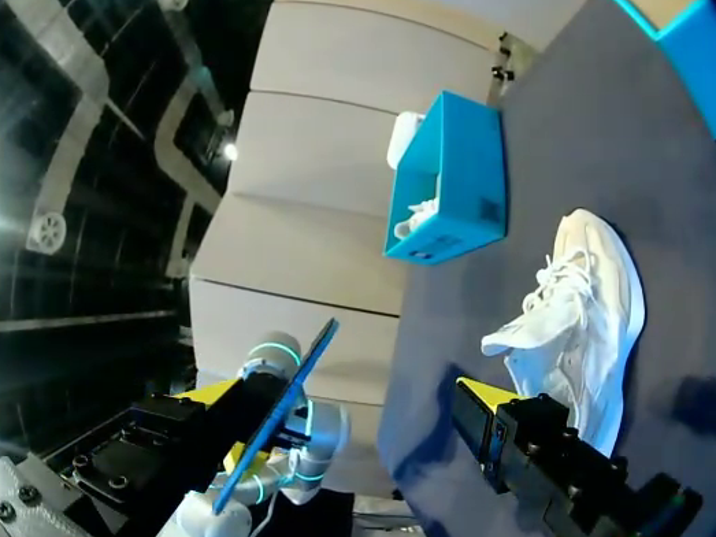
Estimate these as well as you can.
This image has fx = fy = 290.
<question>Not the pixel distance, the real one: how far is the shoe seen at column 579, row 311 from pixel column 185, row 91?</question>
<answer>538.7 cm</answer>
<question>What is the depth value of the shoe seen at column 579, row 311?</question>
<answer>18.8 cm</answer>
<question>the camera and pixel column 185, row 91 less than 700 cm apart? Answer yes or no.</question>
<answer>yes</answer>
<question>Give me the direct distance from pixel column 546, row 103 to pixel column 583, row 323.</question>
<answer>39.8 cm</answer>
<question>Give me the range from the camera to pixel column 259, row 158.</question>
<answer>191.9 cm</answer>
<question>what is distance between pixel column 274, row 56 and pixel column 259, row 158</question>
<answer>83.1 cm</answer>
